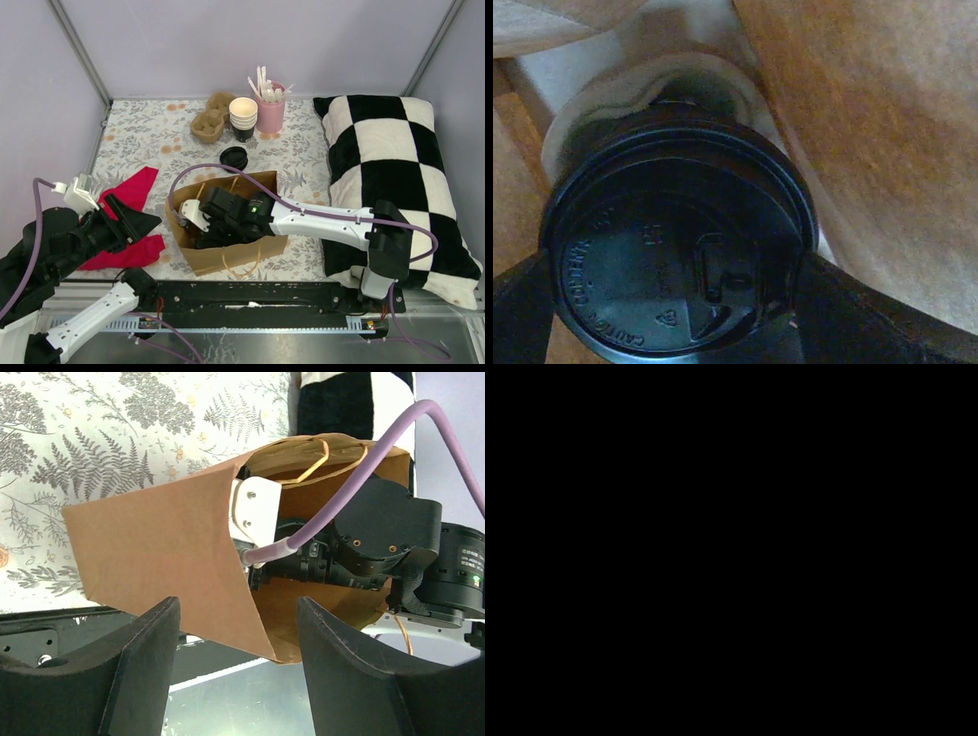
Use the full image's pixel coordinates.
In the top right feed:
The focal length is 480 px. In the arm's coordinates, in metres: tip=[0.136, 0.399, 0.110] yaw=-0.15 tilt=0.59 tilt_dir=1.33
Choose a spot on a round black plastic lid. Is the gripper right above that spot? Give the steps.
Round black plastic lid: pixel (678, 247)
Spot straight below the gripper: (673, 260)
Gap right in the image ≈ 0.001 m
Gap up in the image ≈ 0.008 m
Image right, in the arm's axes = (cos(yaw), sin(yaw)) = (cos(-0.15), sin(-0.15)) = (0.989, -0.149)
Image up, in the arm's axes = (-sin(yaw), cos(yaw)) = (0.149, 0.989)
Move = gap right × image right + gap up × image up = 0.001 × (0.989, -0.149) + 0.008 × (0.149, 0.989) = (0.002, 0.008) m
Target = tip + move = (0.136, 0.399) + (0.002, 0.008) = (0.138, 0.407) m
Distance to move = √(0.002² + 0.008²) = 0.008 m
Lined up (within 0.02 m)? 0.008 < 0.02, so yes
